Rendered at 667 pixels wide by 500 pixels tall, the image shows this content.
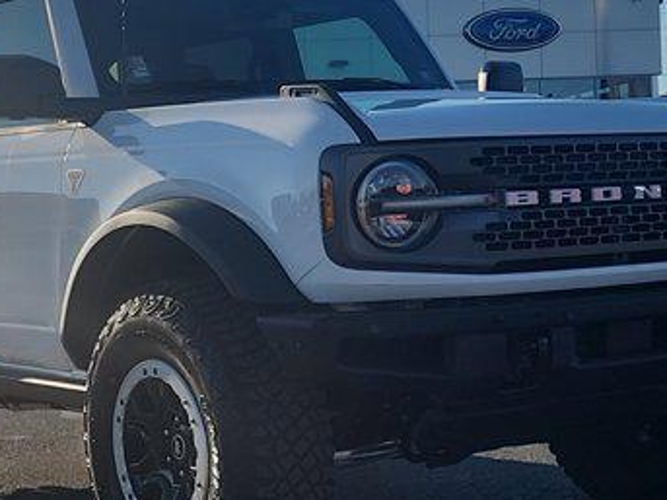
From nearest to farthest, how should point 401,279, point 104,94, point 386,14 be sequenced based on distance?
point 401,279 → point 104,94 → point 386,14

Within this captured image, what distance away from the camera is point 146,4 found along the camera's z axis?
5.38 meters

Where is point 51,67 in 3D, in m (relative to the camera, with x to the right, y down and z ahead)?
(-0.97, -0.63, 4.85)

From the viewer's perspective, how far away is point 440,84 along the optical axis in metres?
5.87

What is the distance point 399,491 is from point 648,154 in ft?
7.37

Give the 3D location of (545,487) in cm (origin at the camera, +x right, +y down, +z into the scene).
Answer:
(87, 98, 599)

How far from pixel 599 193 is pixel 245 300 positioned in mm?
1086

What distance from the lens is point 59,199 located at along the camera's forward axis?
4805 mm

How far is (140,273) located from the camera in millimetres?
4582

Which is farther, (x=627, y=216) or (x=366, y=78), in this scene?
(x=366, y=78)

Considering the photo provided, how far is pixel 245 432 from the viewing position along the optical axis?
3.94m

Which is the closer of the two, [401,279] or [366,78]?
[401,279]

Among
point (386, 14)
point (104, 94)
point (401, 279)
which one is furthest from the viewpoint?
point (386, 14)

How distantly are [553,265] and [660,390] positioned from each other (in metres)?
0.53

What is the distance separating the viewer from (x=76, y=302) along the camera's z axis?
4.68 meters

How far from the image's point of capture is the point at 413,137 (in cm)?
393

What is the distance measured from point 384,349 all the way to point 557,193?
0.69 meters

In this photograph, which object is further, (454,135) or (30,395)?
(30,395)

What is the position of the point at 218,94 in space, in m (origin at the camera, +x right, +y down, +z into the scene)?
(-0.42, -0.58, 5.24)

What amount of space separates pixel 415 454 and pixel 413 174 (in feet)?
2.74

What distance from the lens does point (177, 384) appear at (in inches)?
166

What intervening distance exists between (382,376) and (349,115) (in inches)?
28.9

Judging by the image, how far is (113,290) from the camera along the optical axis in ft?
15.3
